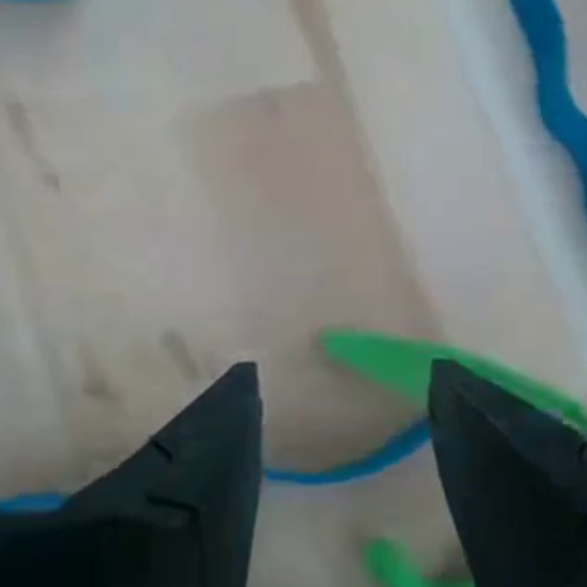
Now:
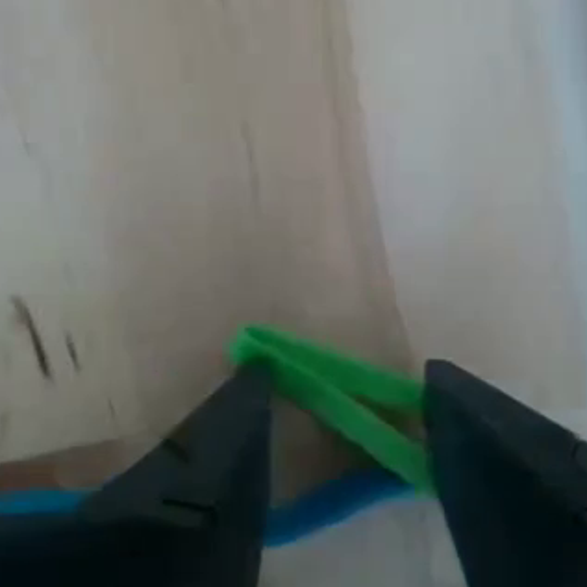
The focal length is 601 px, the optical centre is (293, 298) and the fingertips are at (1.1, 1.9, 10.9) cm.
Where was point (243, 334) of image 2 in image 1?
[330, 332]
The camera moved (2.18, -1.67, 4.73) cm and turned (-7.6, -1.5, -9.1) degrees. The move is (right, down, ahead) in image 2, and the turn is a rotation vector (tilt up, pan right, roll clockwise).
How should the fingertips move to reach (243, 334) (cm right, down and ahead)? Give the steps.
In image 1: (330, 332)
Lens distortion: small
Without the rotation = (330, 332) rotated by (7.6, 1.5, 9.1) degrees = (346, 259)
Disparity in x = 346 − 243 = 103 px
Pixels from centre = 346 − 293 = 53 px
Depth = (focal length × move right − pixels from centre × move ahead) / disparity = (601 × 2.18 − 53 × 4.73) / 103 = (1310.18 − 250.69) / 103 = 1059.49 / 103 = 10.3 cm
Right of the camera = (x − centre x) × depth / focal length = (243 − 293) × 10.3 / 601 = -0.9 cm
Down from the camera = (y − centre y) × depth / focal length = (334 − 298) × 10.3 / 601 = 0.6 cm
From the fingertips = (right, down, depth) − fingertips = (-0.9, 0.6, 10.3) − (1.1, 1.9, 10.9) = (-2.0, -1.3, -0.6) cm
Between the fingers? maybe
